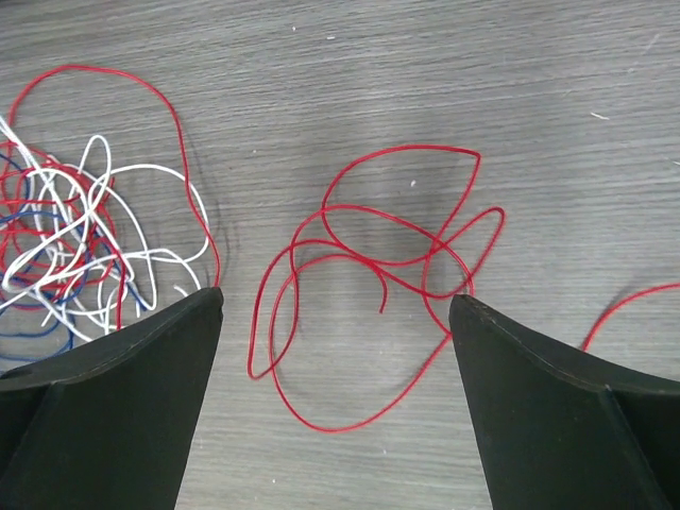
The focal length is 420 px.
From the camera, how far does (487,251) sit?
0.220 meters

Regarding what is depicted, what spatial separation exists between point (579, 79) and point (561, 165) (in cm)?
4.2

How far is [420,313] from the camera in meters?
0.231

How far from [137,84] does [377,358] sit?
0.218m

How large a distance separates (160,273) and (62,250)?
7.5 centimetres

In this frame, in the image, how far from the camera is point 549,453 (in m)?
0.080

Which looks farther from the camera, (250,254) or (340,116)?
(250,254)

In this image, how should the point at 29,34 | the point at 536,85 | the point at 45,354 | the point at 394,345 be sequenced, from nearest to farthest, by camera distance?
1. the point at 536,85
2. the point at 394,345
3. the point at 29,34
4. the point at 45,354

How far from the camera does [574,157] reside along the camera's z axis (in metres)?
0.206

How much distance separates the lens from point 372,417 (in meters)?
0.243

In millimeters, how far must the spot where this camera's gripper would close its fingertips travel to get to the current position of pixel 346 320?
93

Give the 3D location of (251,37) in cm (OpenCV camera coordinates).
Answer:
(-5.1, -12.2, 23.2)

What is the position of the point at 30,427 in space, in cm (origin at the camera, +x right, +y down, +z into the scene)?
(-4.5, 2.5, 5.9)

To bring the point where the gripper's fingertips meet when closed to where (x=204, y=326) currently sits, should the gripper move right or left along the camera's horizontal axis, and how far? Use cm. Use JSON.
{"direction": "left", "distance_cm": 4.1}

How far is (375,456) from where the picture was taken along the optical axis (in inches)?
9.67

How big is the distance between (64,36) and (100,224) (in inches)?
4.84

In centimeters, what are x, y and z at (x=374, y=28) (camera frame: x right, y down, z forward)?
(1.7, -12.0, 21.8)

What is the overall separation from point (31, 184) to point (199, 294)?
0.217m

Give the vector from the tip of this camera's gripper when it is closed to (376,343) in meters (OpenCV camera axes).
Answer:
(0.023, 0.033, 0.088)

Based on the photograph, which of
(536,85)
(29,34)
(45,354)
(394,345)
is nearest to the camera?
(536,85)

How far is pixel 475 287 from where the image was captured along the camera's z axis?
0.223 meters

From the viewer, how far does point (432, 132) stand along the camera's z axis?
218mm

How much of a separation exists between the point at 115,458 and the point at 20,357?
0.922 feet

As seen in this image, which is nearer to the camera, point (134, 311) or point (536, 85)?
point (536, 85)

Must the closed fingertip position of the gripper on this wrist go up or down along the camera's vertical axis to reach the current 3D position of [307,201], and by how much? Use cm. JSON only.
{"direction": "up", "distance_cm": 4.8}

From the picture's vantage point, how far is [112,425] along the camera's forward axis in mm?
80

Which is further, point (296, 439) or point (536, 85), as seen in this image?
point (296, 439)
